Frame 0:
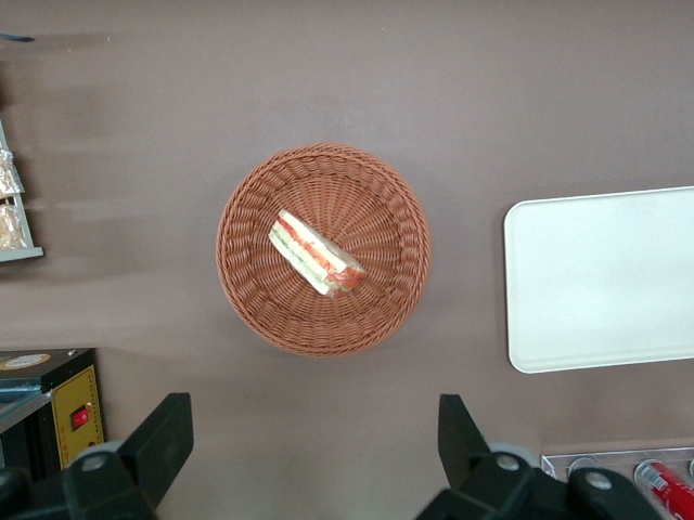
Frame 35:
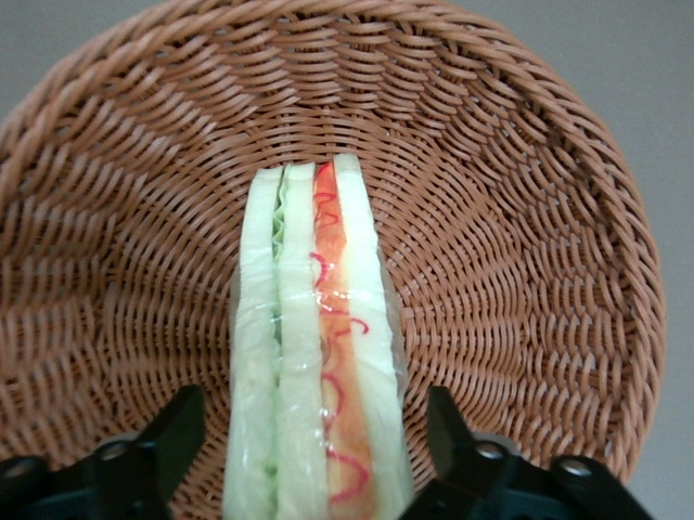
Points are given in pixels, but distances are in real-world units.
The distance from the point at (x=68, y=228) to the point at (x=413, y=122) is 0.162 m.
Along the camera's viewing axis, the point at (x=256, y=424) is 0.118 m out.
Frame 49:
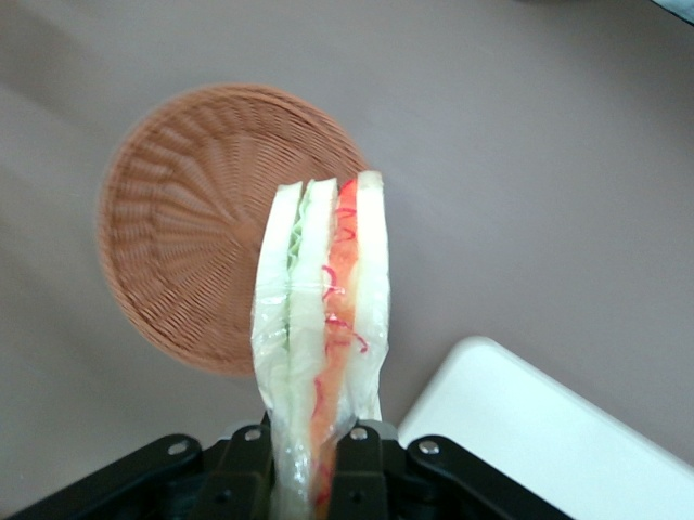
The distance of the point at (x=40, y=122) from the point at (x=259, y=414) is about 0.416 m.
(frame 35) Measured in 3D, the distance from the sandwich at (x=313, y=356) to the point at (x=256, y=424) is 0.024 m.
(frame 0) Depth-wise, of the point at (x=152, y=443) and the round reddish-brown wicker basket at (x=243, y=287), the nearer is the point at (x=152, y=443).
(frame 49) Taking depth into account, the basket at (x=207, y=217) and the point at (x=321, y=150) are 0.147 m apart.
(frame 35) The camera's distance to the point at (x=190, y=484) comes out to 0.207 m.
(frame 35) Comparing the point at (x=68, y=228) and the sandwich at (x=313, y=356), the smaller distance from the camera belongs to the sandwich at (x=313, y=356).
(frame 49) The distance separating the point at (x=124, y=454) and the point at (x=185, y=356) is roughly 0.182 m.
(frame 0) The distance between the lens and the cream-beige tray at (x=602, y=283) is 0.637 m.
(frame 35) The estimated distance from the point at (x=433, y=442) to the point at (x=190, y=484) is 0.135 m.
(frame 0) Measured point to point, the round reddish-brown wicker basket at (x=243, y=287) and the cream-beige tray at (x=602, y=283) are 0.538 m apart.
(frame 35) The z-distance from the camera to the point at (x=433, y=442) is 0.140 m.
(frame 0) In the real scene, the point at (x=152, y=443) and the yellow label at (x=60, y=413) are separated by 0.565 m, point to point.
